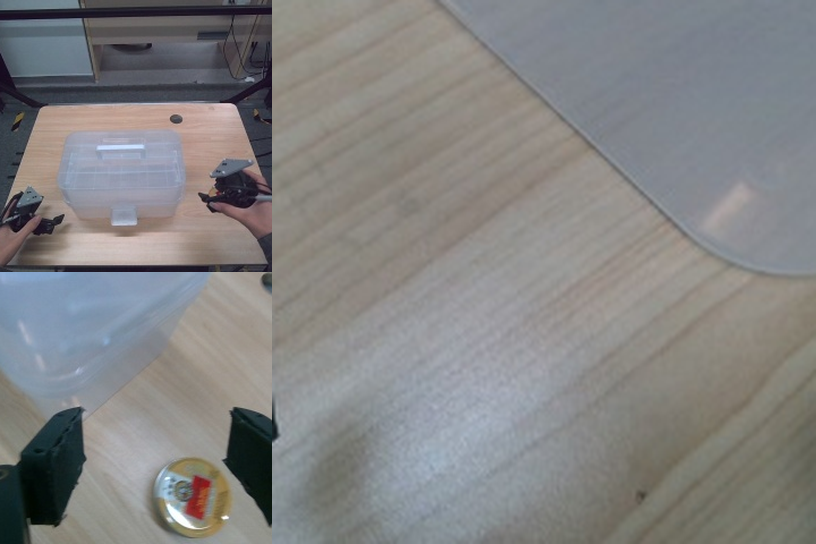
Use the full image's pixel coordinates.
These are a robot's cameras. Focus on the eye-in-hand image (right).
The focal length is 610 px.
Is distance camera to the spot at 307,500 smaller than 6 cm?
no
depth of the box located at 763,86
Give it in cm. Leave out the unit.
16.6
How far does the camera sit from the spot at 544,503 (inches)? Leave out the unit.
4.5
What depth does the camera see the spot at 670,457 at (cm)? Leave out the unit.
12.1
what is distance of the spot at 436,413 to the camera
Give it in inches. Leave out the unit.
4.8
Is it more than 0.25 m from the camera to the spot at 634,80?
no
